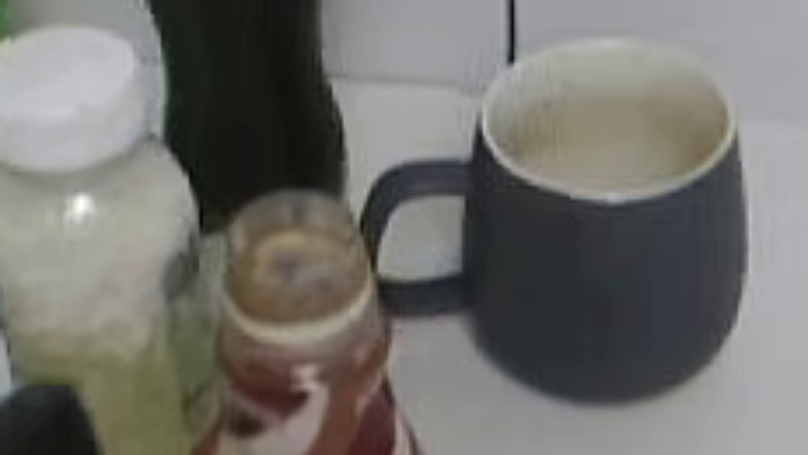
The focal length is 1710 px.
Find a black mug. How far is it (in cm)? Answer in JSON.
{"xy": [575, 295], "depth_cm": 49.0}
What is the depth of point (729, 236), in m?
0.502
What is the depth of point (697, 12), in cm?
61.6
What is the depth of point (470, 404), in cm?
52.0
